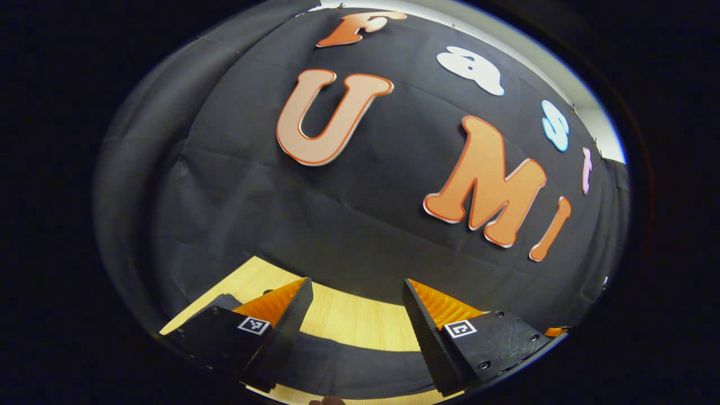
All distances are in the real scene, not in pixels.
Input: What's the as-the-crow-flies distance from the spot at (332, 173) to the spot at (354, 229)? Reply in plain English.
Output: It comes to 0.184 m.
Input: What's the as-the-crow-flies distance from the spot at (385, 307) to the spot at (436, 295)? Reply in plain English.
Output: It comes to 0.597 m.
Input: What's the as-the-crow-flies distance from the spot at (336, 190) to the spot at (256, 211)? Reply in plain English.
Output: It comes to 0.297 m.
